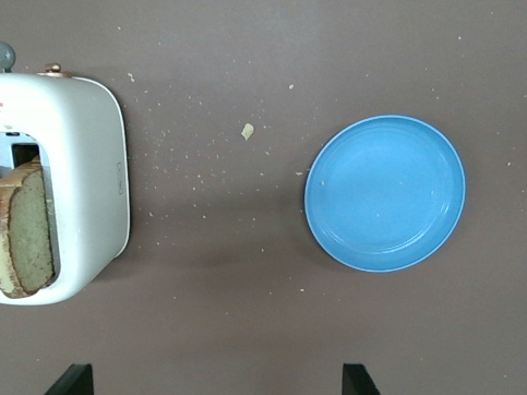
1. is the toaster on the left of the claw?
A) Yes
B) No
A
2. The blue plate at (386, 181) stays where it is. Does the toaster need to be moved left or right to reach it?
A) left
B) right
B
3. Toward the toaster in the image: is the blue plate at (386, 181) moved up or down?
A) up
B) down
A
